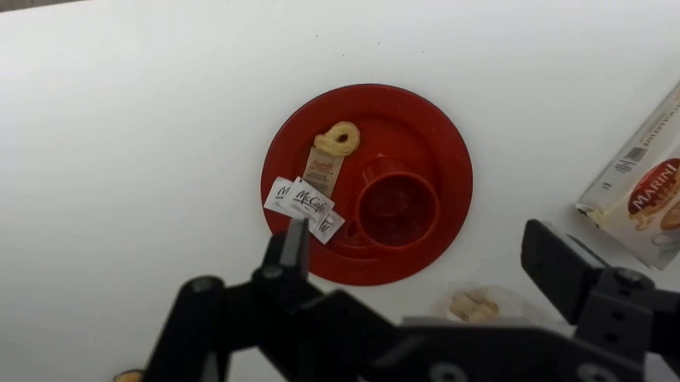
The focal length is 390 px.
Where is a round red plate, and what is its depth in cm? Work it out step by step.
Location: (451, 159)
Endpoints: (295, 111), (440, 255)
Apparent size = √((440 − 295)² + (255 − 111)²) = 204 px
Real size ≈ 26.1 cm
Depth = focal length × real size / apparent size = 390 × 26.1 / 204 = 49.9 cm
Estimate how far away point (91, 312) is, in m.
0.550
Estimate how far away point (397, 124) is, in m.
0.461
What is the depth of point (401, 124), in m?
0.460
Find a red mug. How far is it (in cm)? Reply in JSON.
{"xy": [398, 212], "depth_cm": 49.2}
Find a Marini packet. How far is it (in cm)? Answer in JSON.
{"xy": [656, 212], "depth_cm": 43.9}
